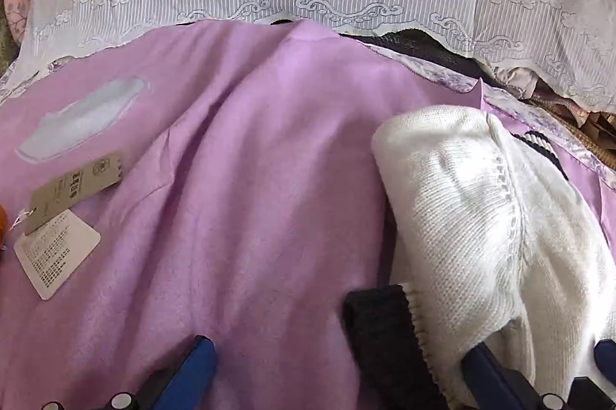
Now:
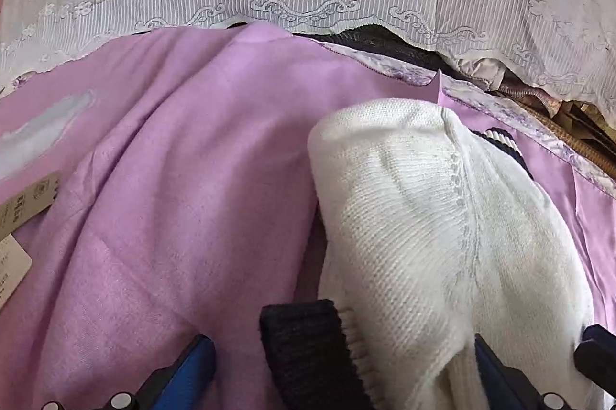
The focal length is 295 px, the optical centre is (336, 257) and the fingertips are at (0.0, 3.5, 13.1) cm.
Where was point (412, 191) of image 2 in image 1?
[467, 189]
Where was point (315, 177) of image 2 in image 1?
[382, 175]
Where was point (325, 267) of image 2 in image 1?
[396, 256]
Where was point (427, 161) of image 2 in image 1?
[478, 162]
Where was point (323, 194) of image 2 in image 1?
[392, 192]
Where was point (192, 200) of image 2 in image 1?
[273, 188]
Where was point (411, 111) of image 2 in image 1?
[460, 117]
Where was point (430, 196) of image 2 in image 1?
[482, 192]
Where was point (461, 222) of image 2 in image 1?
[509, 214]
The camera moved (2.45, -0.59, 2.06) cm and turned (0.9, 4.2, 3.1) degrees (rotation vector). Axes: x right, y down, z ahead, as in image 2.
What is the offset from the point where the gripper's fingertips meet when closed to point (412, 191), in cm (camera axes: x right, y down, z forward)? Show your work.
Match in image 1: (467, 189)
Lens distortion: too large to triangulate
Depth by eye ≈ 12.3 cm
Right of the camera ≈ 3.3 cm
Down from the camera ≈ -2.9 cm
From the fingertips = (right, down, depth) - fingertips = (3.3, -2.9, 12.3) - (0.0, 3.5, 13.1) = (3.3, -6.4, -0.8) cm
Would closing now pinch that exact spot? no
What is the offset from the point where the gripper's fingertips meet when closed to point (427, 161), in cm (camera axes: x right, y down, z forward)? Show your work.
Match in image 1: (478, 162)
Lens distortion: too large to triangulate
Depth by eye ≈ 13.9 cm
Right of the camera ≈ 4.7 cm
Down from the camera ≈ -4.9 cm
From the fingertips = (right, down, depth) - fingertips = (4.7, -4.9, 13.9) - (0.0, 3.5, 13.1) = (4.7, -8.4, 0.8) cm
Would closing now pinch that exact spot? no
